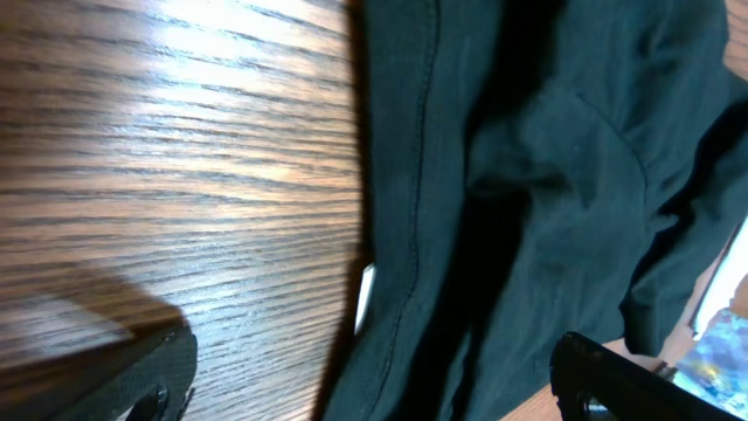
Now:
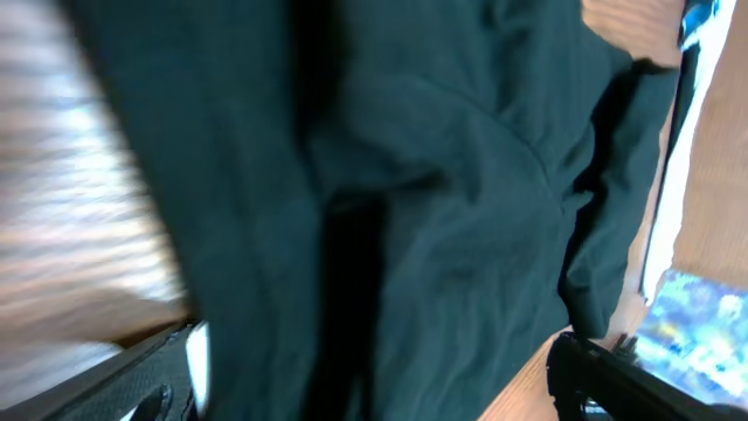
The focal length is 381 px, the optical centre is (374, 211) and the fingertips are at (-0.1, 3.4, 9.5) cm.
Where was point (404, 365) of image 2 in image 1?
[508, 329]
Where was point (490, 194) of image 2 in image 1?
[599, 202]
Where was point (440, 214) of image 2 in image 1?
[560, 212]
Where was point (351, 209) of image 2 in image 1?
[495, 195]
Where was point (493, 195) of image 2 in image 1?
[600, 204]
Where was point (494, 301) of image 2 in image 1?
[576, 297]
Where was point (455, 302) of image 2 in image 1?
[546, 290]
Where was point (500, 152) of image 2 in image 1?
[614, 167]
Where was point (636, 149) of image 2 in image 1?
[737, 181]
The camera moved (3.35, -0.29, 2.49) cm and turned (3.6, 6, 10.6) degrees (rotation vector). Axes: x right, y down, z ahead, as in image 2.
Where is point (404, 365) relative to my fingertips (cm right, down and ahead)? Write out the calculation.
In image 1: (508, 329)
Lens distortion: small
With the camera's turn undone = (508, 329) rotated by (-3.6, -6, -10.6) degrees = (488, 328)
Parallax in x = 488 - 404 = 84 px
Pixels from centre = 488 - 374 = 114 px
Depth = (focal length * move right - pixels from centre * move ahead) / parallax = (381 * 3.35 - 114 * 2.49) / 84 = (1276.35 - 283.86) / 84 = 992.49 / 84 = 11.8 cm
Right of the camera = (x - centre x) * depth / focal length = (404 - 374) * 11.8 / 381 = 0.9 cm
Down from the camera = (y - centre y) * depth / focal length = (365 - 211) * 11.8 / 381 = 4.8 cm
Offset = (right, down, depth) - fingertips = (0.9, 4.8, 11.8) - (-0.1, 3.4, 9.5) = (1.0, 1.4, 2.3) cm
Between the fingers? no
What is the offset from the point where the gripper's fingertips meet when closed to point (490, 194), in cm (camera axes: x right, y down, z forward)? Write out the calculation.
In image 1: (599, 202)
Lens distortion: small
With the camera's turn undone = (599, 202) rotated by (-3.6, -6, -10.6) degrees = (545, 190)
Parallax in x = 545 - 490 = 55 px
Pixels from centre = 545 - 374 = 171 px
Depth = (focal length * move right - pixels from centre * move ahead) / parallax = (381 * 3.35 - 171 * 2.49) / 55 = (1276.35 - 425.79) / 55 = 850.56 / 55 = 15.5 cm
Right of the camera = (x - centre x) * depth / focal length = (490 - 374) * 15.5 / 381 = 4.7 cm
Down from the camera = (y - centre y) * depth / focal length = (194 - 211) * 15.5 / 381 = -0.7 cm
Offset = (right, down, depth) - fingertips = (4.7, -0.7, 15.5) - (-0.1, 3.4, 9.5) = (4.8, -4.1, 6.0) cm
Between the fingers? no
